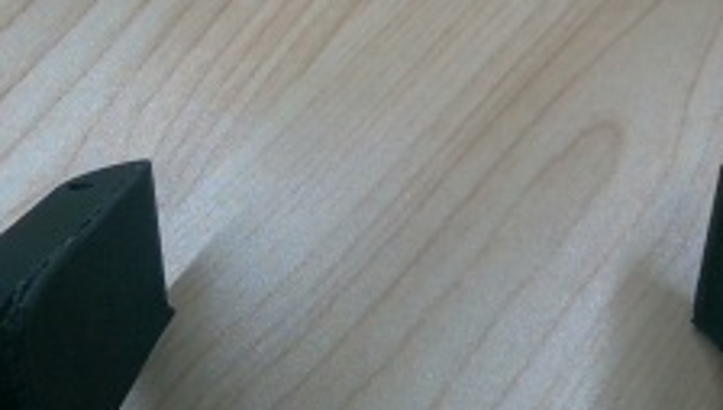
What depth does the camera see point (24,140) at?
Answer:
11.6 cm
What depth does the camera see point (563,40) at?
Answer:
12.3 cm
What depth does the camera see point (543,169) at?
Answer:
11.2 cm
What depth does the camera see point (395,369) at?
Answer:
9.8 cm
What depth does the camera see point (621,340) at?
Answer:
9.9 cm
